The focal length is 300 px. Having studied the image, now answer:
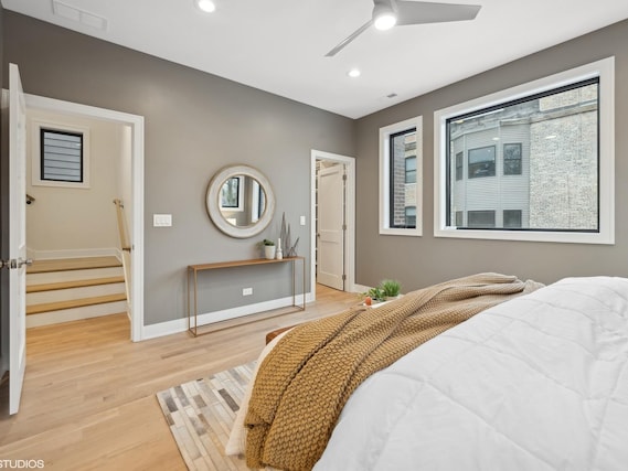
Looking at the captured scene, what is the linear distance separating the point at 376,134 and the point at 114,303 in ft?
13.9

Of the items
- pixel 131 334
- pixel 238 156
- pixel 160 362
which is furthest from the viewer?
pixel 238 156

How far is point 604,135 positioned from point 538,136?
59 cm

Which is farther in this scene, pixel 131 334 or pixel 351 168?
pixel 351 168

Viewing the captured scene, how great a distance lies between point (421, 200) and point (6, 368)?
4367mm

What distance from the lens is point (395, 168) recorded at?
445 centimetres

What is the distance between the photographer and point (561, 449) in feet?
1.75

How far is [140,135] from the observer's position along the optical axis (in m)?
2.86

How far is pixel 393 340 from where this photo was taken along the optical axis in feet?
3.32

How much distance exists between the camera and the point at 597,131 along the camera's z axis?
275 centimetres

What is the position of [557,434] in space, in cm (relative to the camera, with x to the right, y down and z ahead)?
(45, 37, 56)

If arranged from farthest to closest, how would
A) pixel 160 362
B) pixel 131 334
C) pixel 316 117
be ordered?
pixel 316 117
pixel 131 334
pixel 160 362

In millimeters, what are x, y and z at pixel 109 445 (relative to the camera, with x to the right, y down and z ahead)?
(-1067, 1095, 1543)

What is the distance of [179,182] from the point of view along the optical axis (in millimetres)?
3121

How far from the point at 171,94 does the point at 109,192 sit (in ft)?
9.52

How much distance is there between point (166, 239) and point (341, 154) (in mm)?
2839

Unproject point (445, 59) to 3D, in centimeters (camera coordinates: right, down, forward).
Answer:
(132, -178, 304)

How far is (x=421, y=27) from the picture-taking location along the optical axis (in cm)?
254

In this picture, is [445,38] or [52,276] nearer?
[445,38]

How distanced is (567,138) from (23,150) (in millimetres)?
4543

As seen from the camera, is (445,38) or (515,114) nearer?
(445,38)

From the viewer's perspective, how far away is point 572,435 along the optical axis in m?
0.56

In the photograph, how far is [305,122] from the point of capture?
4.16m
